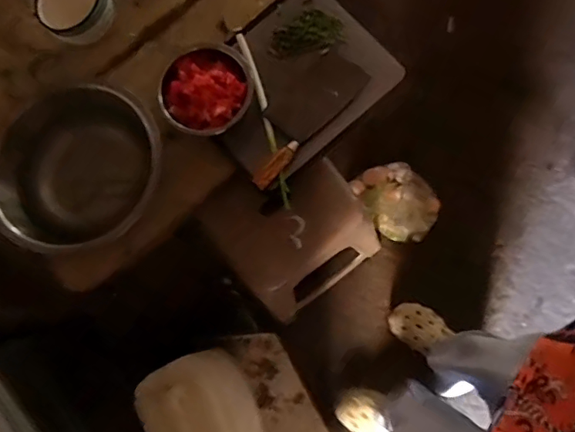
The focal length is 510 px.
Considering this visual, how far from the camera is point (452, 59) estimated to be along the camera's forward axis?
1.462 metres

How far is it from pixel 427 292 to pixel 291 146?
2.295 feet

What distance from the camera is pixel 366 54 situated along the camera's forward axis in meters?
0.949

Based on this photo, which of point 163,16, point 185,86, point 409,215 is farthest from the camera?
point 409,215

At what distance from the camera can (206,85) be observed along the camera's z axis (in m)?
0.891

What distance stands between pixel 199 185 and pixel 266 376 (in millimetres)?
606

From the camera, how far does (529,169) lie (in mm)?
1418

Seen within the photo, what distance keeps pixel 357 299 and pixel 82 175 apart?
0.792 meters

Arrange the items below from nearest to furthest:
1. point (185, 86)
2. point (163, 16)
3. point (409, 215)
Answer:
point (185, 86) → point (163, 16) → point (409, 215)

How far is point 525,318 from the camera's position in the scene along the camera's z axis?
1.328m

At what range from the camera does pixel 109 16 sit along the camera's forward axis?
988 mm

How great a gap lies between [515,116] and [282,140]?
84.4cm

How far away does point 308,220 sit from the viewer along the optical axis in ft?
3.332

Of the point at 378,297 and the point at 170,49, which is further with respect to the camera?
the point at 378,297

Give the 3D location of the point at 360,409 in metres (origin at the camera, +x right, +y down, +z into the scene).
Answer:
(0.182, 0.483, 1.270)

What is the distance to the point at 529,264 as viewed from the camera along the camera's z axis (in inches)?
53.61

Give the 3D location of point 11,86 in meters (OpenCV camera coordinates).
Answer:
(-0.567, -0.266, 1.046)

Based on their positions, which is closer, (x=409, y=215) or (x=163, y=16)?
(x=163, y=16)

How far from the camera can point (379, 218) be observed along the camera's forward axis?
53.52 inches

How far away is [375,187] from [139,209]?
2.153ft

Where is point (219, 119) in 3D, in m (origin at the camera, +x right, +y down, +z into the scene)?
(-0.120, -0.169, 0.895)

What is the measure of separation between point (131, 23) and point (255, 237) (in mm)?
497

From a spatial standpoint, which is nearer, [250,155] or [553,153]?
[250,155]
